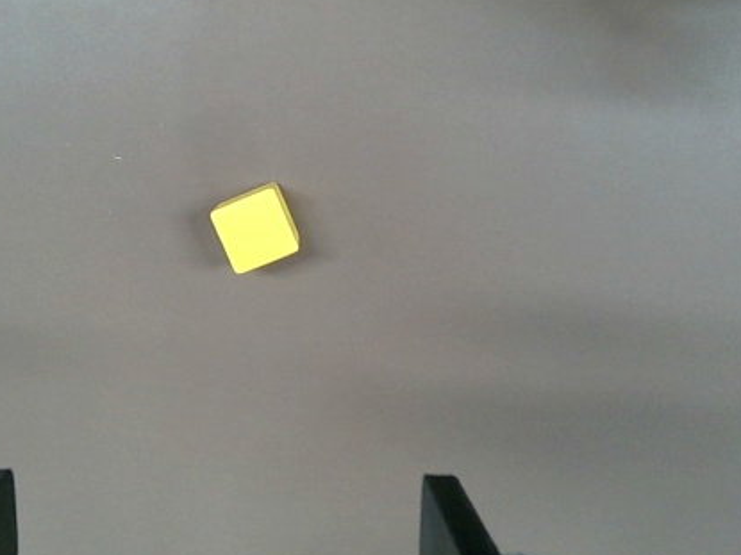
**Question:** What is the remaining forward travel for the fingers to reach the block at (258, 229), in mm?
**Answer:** 332 millimetres

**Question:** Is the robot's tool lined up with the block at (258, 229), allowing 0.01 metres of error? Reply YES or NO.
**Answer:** NO

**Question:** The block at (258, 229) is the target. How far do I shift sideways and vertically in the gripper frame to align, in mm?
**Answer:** right 5 millimetres / up 29 millimetres

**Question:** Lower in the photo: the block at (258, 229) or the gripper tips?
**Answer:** the gripper tips

